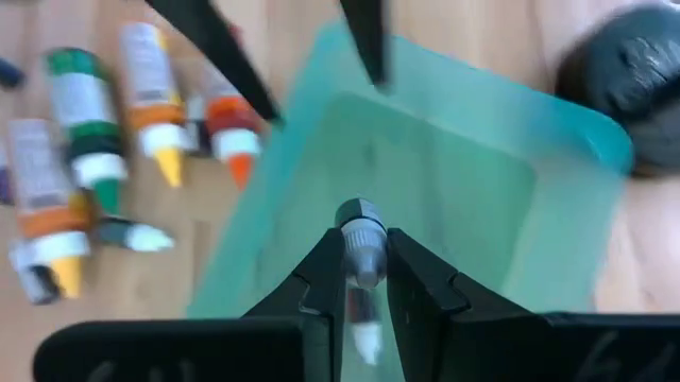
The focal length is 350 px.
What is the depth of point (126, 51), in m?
0.239
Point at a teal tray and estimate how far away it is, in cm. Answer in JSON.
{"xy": [487, 165], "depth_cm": 25.8}
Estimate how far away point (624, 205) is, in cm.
25.1
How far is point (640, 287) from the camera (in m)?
0.239
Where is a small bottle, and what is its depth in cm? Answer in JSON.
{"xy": [154, 104], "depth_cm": 23.1}
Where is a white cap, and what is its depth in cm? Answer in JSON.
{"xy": [98, 166], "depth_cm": 22.6}
